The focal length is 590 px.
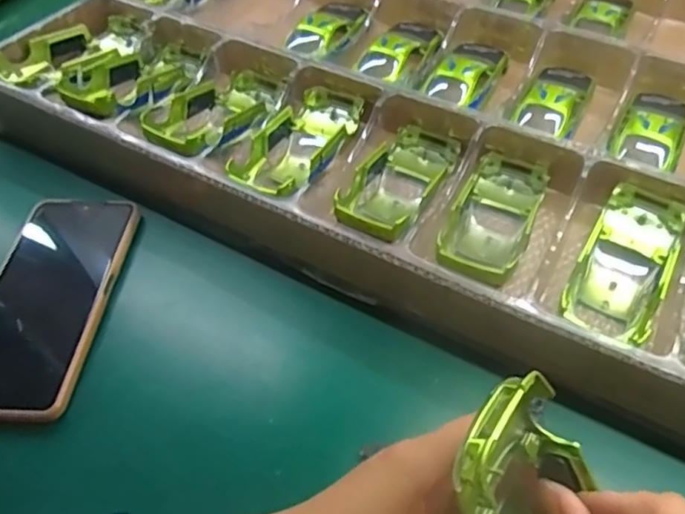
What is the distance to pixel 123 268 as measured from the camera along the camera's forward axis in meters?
0.425

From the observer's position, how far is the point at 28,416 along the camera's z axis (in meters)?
0.351

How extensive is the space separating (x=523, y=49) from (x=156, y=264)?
372 mm

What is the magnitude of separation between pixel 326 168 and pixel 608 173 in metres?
0.206

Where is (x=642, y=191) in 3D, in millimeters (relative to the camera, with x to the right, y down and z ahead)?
(212, -46, 405)

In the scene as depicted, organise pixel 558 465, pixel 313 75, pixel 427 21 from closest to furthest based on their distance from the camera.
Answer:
pixel 558 465 → pixel 313 75 → pixel 427 21

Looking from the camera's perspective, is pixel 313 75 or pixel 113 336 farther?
pixel 313 75

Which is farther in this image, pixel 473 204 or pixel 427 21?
pixel 427 21

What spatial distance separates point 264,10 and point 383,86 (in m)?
0.258

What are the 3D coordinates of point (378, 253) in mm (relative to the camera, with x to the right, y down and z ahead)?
(23, -3, 366)

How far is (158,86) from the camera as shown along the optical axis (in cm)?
49.4

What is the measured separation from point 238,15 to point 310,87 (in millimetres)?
205

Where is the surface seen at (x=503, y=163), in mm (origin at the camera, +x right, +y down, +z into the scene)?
(124, -73, 448)

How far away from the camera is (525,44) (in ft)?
1.735

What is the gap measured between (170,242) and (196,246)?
0.022m

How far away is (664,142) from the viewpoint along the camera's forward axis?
0.430m

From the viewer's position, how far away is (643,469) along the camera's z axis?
343mm

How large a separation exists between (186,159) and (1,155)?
0.896ft

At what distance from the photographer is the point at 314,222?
15.01 inches

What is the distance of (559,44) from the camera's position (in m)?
0.519

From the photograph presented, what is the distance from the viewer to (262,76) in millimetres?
534

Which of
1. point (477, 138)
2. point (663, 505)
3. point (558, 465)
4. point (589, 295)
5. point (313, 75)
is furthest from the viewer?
point (313, 75)
